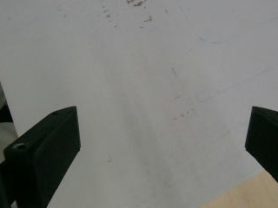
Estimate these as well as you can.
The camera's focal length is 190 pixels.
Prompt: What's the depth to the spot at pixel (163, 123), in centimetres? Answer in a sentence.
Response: The spot at pixel (163, 123) sits 26.5 centimetres from the camera.

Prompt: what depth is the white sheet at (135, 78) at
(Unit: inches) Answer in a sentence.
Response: From where the picture was taken, the white sheet at (135, 78) is about 11.0 inches away.

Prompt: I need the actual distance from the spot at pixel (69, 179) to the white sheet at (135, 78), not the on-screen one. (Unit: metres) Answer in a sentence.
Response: In the real scene, the spot at pixel (69, 179) and the white sheet at (135, 78) are separated by 0.163 metres, point to point.

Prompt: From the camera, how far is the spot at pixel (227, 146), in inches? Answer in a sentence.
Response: From where the picture was taken, the spot at pixel (227, 146) is about 10.1 inches away.

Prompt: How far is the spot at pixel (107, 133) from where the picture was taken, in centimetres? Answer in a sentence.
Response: The spot at pixel (107, 133) sits 26.1 centimetres from the camera.

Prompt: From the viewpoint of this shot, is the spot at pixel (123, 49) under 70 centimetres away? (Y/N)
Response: Y

